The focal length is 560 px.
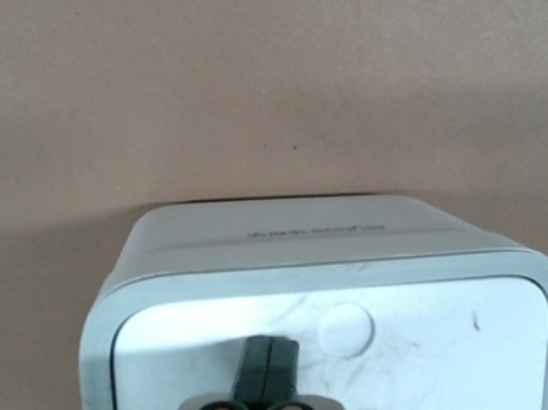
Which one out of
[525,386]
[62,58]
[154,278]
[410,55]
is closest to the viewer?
[154,278]

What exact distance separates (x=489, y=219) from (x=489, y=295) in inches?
4.87

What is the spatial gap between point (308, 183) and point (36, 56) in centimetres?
13.1

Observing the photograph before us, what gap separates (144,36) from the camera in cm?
24.3

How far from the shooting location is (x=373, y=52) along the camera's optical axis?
0.259 m

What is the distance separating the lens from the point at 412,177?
0.901 ft

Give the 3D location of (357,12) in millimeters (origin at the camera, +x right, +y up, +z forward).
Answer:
(39, 89, 254)

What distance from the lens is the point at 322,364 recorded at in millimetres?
169

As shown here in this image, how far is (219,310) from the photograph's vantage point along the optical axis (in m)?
0.161

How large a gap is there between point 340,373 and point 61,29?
0.590 feet

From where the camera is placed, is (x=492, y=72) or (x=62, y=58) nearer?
(x=62, y=58)

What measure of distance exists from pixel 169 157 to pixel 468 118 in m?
0.147

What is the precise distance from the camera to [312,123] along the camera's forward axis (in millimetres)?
262

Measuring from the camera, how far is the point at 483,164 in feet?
0.915

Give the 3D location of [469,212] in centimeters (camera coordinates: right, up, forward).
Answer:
(10.1, -0.4, 28.3)

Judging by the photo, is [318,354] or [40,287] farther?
[40,287]

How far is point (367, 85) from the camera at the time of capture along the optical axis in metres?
0.262

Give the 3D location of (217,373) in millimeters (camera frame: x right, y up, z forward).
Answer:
(-16, -49, 164)

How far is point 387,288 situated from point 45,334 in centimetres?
17.4

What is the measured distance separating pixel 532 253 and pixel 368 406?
0.232 ft

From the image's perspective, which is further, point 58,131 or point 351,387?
point 58,131

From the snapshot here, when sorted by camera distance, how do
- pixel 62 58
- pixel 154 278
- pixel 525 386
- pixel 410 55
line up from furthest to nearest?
pixel 410 55, pixel 62 58, pixel 525 386, pixel 154 278

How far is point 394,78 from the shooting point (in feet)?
0.862
